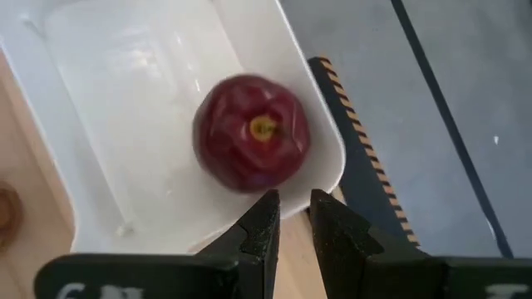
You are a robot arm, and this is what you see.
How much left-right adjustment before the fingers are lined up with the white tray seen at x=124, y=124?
Left: 4.5 in.

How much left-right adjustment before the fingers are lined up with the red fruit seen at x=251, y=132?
Left: 0.7 in.

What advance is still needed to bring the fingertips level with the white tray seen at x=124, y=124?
Around 3.7 in.

